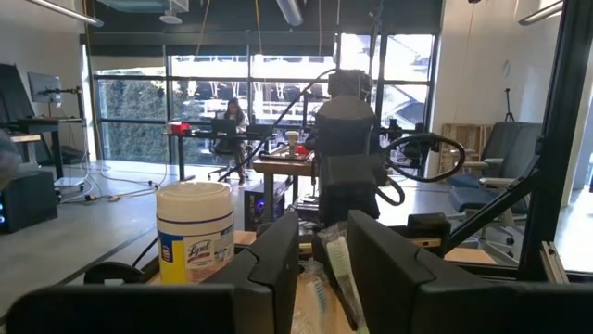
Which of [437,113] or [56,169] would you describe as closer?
[56,169]

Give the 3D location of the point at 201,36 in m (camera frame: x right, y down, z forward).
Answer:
(-1.441, -1.982, 4.447)

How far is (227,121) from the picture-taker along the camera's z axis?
13.391 ft

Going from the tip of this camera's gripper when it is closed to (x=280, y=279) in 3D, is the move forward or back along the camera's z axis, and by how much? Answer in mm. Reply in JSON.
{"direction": "back", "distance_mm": 47}

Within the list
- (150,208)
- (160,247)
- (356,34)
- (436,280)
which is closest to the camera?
(436,280)

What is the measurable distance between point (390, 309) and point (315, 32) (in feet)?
15.299

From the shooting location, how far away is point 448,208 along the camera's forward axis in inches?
132.54

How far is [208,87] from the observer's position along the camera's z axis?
14.994 feet

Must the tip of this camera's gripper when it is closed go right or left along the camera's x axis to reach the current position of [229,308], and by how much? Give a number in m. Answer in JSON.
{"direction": "left", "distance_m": 0.018}

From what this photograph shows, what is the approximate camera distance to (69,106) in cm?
385.9

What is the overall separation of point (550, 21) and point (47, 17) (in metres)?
6.678

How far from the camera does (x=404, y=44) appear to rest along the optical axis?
4.359 m

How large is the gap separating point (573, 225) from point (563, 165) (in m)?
3.652

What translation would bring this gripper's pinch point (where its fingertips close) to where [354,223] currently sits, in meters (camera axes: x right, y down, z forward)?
(0.008, -0.002, -0.013)

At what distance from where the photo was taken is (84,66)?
15.462 feet

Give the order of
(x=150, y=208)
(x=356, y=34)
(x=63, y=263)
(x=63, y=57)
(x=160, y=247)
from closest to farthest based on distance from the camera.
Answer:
1. (x=160, y=247)
2. (x=63, y=263)
3. (x=150, y=208)
4. (x=356, y=34)
5. (x=63, y=57)

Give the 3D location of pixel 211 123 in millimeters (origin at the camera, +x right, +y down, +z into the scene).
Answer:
(-1194, -634, 4139)

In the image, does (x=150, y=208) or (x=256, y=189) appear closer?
(x=256, y=189)

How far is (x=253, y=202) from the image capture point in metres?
2.504

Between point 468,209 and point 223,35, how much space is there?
3.968 metres

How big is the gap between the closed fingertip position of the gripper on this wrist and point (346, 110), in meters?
0.237

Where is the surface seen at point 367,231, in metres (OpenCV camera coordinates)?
(0.020, 0.017, 0.085)

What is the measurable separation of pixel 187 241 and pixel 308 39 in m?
4.389

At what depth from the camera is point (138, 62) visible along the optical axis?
464.2 centimetres

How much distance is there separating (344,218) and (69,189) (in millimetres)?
4368

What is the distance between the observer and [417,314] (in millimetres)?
58

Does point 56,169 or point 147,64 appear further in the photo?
point 147,64
